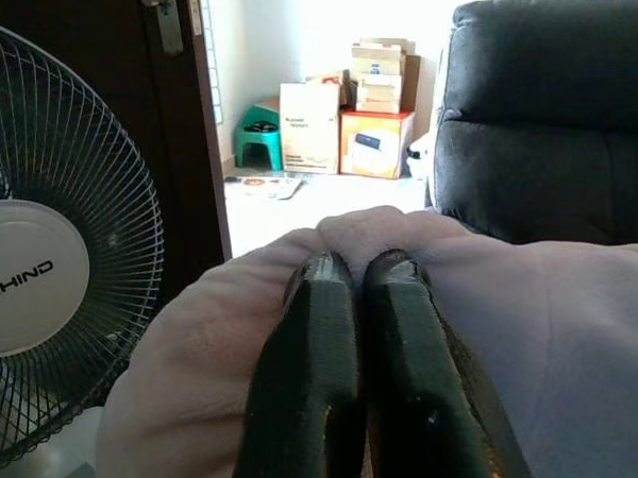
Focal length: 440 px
[request] between point (520, 123) and point (0, 259) which is further from camera
[reply] Point (520, 123)
[request] I need to know: is point (508, 38) nearer the camera than point (296, 256) is?
[reply] Nope
[request] what is distance of point (600, 375) to the camera
Give it in cm.
[reply] About 9.0 centimetres
[request] So how far away from us is point (191, 5) in this picture (cm)?
[reply] About 81.4 centimetres
[request] How far does point (479, 123) lie from the point of view of this shot (cm)?
[reply] About 78.2 centimetres
[request] Distance between point (479, 123) and point (508, 38) please
Give it in cm.
[reply] About 14.9 centimetres
